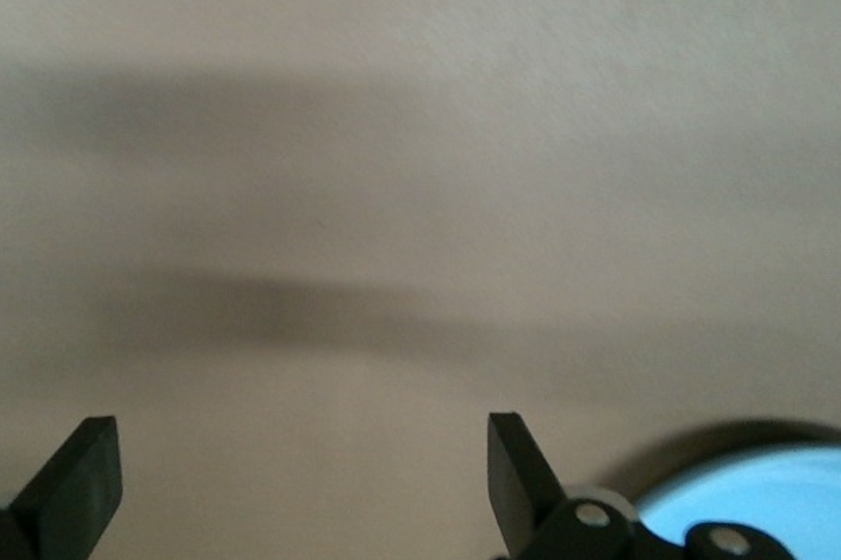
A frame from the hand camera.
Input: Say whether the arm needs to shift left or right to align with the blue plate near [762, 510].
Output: right
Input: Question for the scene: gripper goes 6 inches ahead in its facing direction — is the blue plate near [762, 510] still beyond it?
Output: no
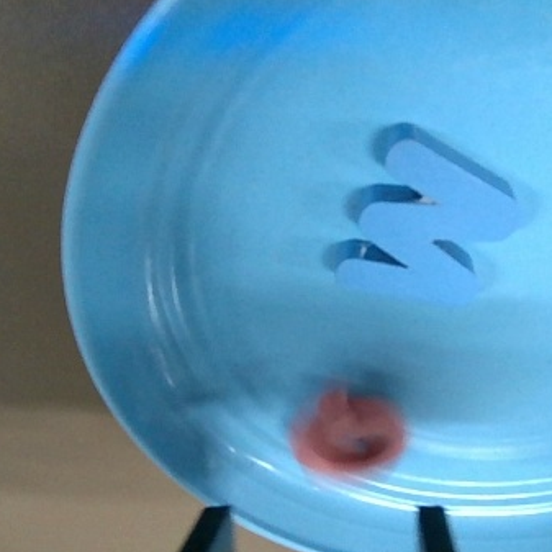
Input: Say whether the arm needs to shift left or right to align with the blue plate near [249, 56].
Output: left
